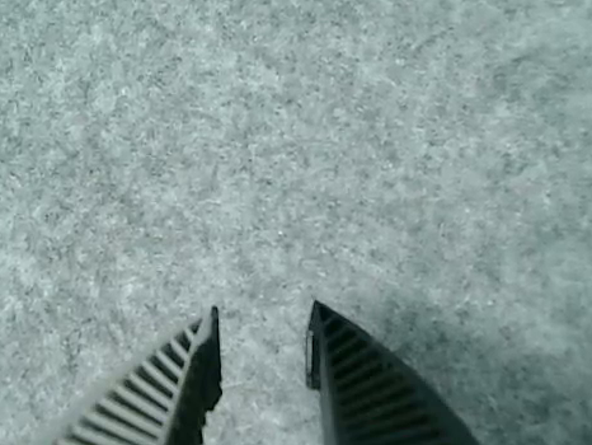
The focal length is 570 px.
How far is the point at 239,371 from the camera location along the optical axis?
0.152 meters

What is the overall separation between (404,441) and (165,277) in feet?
0.307

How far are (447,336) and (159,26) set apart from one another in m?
0.125

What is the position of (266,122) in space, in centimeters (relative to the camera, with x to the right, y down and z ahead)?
(-0.9, -2.9, 16.5)

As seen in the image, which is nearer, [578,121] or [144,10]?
[578,121]

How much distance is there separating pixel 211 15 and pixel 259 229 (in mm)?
69

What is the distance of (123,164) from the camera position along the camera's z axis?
0.172 m

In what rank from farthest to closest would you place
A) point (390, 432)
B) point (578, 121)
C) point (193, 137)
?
point (193, 137) → point (578, 121) → point (390, 432)

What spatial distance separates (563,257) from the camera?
142mm

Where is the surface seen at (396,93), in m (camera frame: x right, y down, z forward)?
(0.027, -0.035, 0.159)

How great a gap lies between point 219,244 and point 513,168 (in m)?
0.080

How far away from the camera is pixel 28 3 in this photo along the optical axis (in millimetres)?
192

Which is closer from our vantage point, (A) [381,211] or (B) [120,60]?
(A) [381,211]

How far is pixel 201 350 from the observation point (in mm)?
109

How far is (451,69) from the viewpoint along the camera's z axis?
15.7 centimetres

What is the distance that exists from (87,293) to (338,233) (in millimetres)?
76

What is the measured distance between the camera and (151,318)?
0.160m

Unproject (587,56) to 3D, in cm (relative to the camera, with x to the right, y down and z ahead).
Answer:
(7.4, -4.2, 15.1)

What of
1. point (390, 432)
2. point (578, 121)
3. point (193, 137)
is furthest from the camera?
point (193, 137)

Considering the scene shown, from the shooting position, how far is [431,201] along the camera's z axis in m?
0.151

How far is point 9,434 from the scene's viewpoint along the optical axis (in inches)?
6.34

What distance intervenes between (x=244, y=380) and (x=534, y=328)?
73 mm
